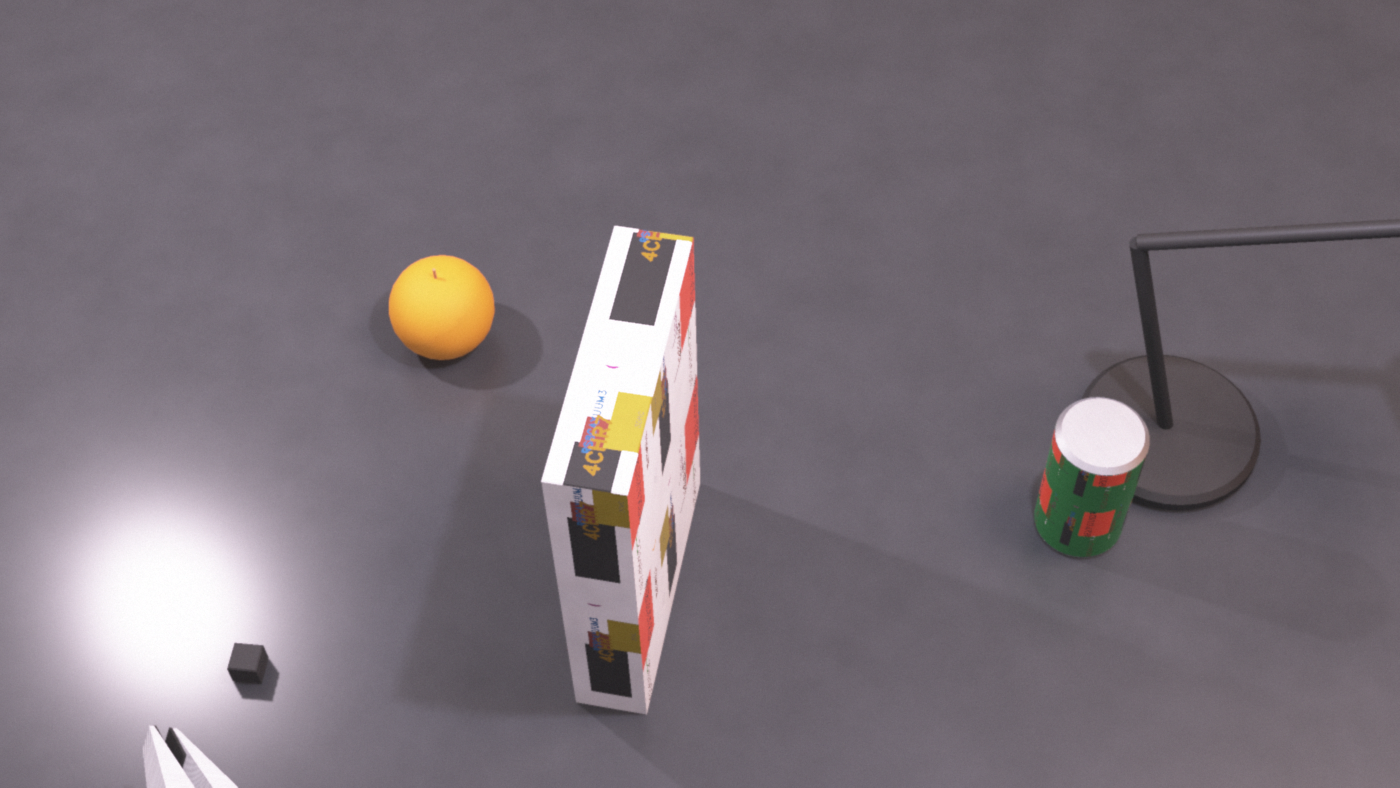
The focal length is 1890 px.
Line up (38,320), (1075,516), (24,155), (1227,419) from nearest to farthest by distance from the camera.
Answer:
(1075,516), (1227,419), (38,320), (24,155)

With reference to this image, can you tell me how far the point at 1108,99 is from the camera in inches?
66.00

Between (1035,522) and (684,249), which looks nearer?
(684,249)

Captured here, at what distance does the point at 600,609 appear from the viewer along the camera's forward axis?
4.020 ft

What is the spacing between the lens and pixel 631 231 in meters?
1.214

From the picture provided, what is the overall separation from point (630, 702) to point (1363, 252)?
2.389 ft

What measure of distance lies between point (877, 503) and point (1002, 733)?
0.205 meters

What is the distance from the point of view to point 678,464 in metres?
1.309

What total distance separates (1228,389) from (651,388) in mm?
551

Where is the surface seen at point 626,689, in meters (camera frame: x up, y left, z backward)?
(-0.205, 0.051, -1.316)

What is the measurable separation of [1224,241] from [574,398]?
18.05 inches

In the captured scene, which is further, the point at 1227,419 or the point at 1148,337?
the point at 1227,419

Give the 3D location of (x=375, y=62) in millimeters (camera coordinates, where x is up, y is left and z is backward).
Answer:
(300, 294, -1716)

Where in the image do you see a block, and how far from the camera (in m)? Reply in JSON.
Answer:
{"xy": [247, 663], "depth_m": 1.348}

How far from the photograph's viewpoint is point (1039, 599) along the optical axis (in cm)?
139.2

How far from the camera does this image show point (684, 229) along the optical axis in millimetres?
1598

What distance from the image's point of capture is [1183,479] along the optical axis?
4.685ft

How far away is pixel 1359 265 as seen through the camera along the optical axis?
1565 mm
